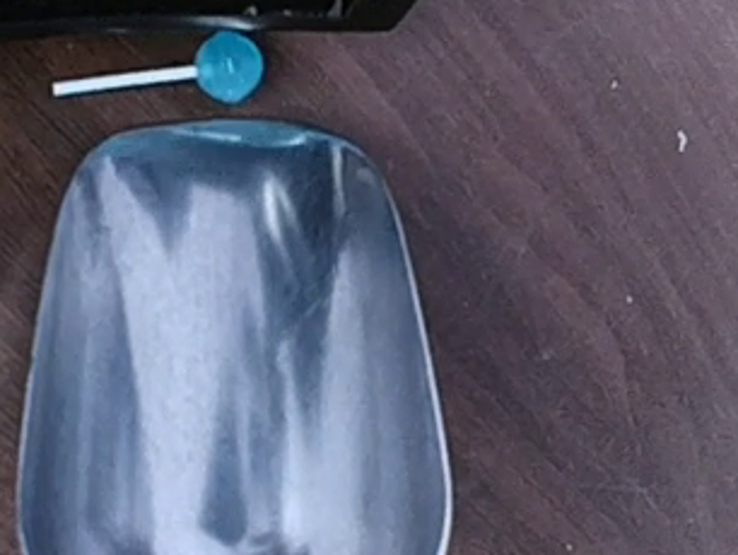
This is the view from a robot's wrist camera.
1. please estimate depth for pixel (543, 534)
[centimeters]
21.1 centimeters
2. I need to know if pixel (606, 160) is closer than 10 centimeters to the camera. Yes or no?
No
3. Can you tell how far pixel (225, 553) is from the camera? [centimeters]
11.3 centimeters
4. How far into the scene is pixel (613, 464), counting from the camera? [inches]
8.8 inches
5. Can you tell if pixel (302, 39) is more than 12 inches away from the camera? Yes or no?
No
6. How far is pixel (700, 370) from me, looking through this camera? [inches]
9.5 inches
